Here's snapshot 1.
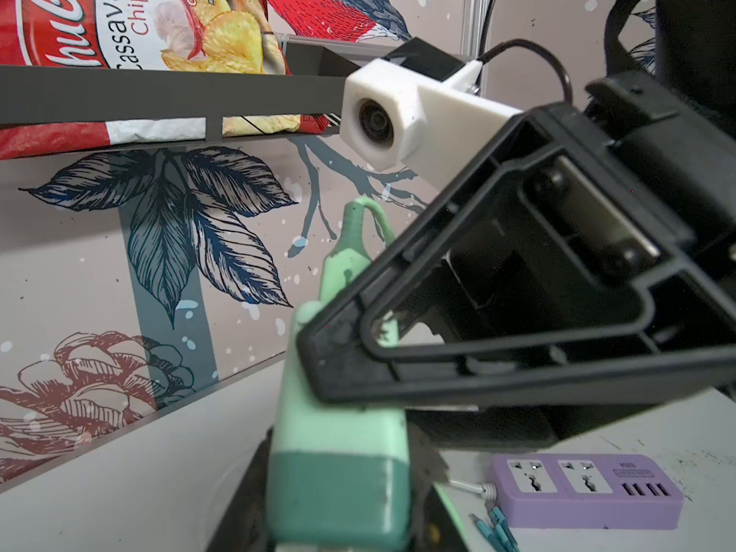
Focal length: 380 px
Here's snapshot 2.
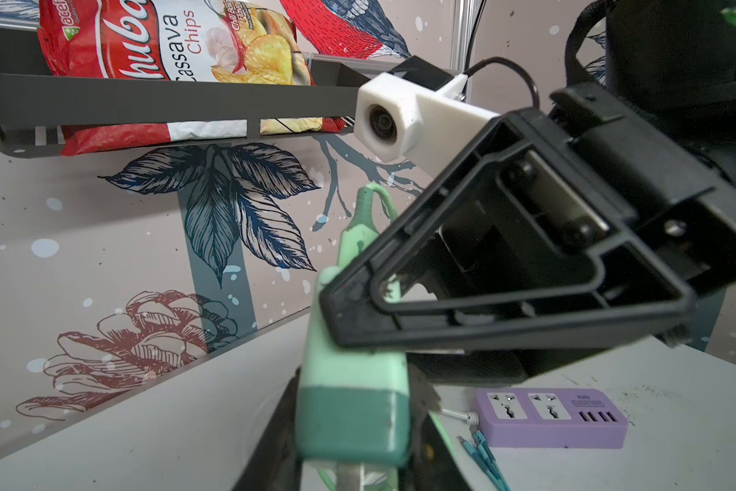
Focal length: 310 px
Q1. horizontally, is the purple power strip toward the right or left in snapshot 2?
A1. right

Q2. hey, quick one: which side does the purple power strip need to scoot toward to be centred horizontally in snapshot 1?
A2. left

